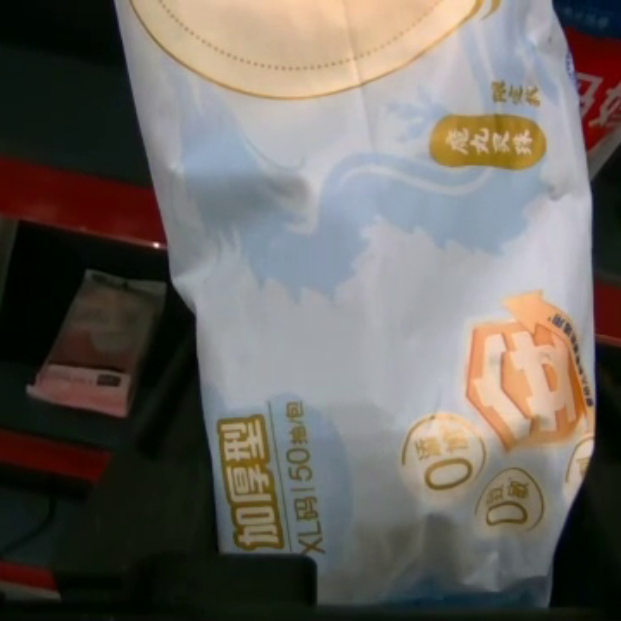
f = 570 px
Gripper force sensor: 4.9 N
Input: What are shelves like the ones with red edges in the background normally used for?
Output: They are normally used for holding and displaying items.
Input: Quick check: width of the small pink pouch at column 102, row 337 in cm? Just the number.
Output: 12.1
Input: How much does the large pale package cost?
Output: Can't tell from the photo.
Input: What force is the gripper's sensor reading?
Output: The gripper's force sensor reads 4.9 N.
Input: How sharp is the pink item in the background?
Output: It looks soft and blurry, so any small print on it is hard to read.
